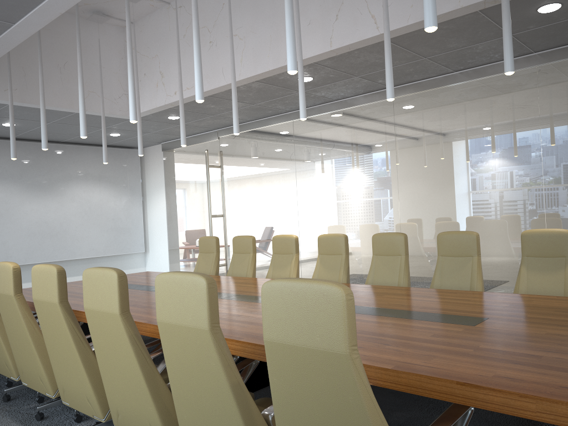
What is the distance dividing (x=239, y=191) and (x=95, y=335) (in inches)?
265

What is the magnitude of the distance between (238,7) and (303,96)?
2294 mm

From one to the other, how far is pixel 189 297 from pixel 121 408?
4.36 ft

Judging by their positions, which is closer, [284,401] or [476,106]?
[284,401]

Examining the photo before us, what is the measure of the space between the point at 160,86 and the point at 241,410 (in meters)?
6.37

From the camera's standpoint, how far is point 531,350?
2546mm

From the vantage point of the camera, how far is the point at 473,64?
21.1 ft

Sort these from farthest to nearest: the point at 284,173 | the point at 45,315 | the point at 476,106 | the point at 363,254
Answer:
the point at 284,173
the point at 363,254
the point at 476,106
the point at 45,315

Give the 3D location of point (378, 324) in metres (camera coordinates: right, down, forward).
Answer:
(0.64, 0.75, 3.32)

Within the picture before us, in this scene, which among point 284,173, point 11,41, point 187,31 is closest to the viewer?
point 11,41

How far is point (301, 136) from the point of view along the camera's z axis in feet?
28.4

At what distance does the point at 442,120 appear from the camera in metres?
6.93

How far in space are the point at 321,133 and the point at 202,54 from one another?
242cm

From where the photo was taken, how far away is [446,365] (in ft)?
7.80

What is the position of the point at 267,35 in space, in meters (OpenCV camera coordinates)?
(-0.21, -2.23, 6.17)

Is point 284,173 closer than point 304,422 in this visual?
No

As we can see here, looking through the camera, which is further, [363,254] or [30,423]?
[363,254]

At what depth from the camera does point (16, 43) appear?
4823 mm

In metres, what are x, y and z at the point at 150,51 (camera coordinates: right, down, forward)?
(-2.13, -2.59, 7.87)

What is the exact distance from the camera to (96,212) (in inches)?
433

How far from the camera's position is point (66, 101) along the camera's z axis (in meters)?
7.56

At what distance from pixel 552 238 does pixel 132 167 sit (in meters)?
9.51

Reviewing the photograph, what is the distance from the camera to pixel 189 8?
7173 millimetres
